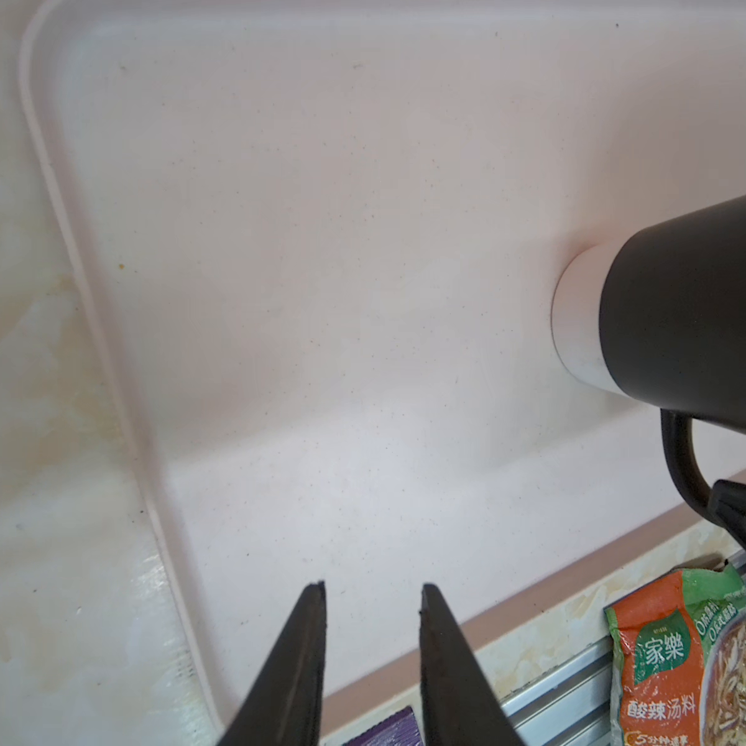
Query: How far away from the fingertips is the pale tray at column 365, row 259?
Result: 119 mm
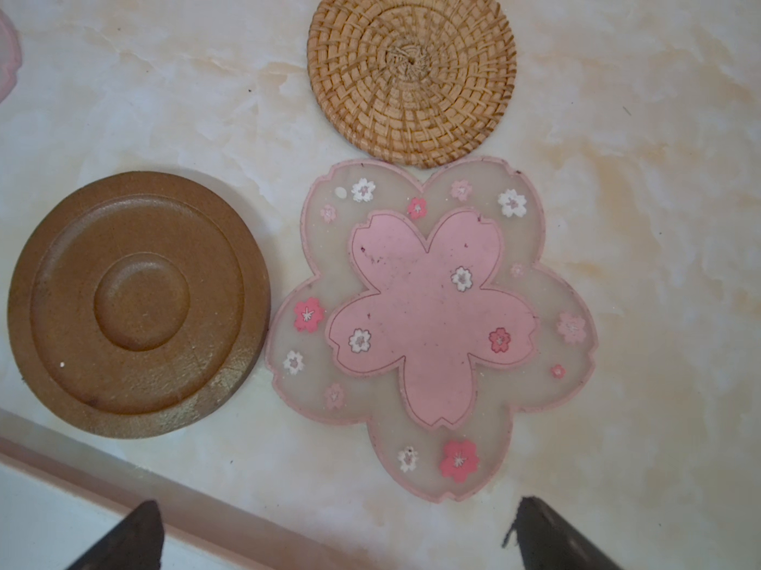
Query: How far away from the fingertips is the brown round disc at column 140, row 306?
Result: 124 mm
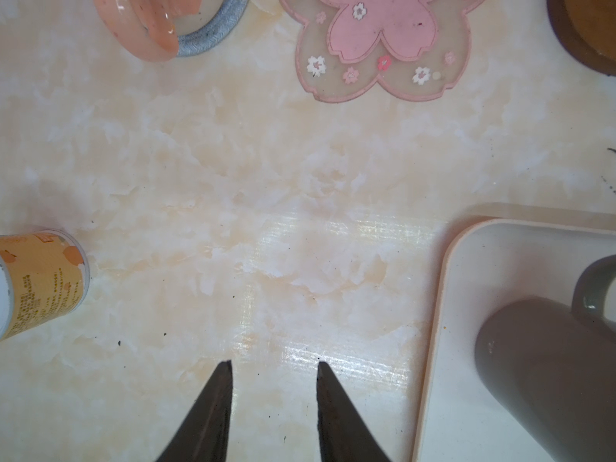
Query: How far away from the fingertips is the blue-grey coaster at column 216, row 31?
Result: 220 mm
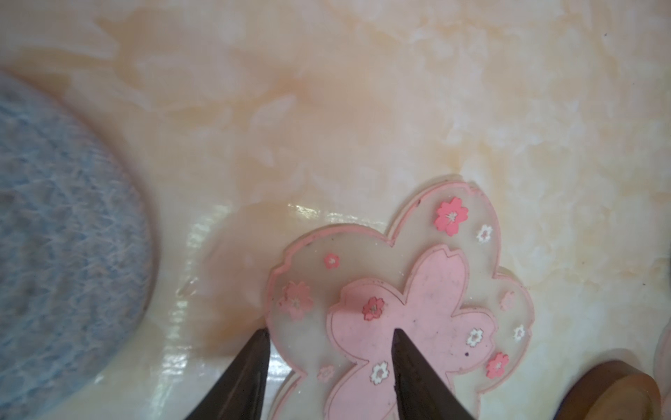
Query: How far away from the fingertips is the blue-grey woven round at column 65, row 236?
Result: 94 mm
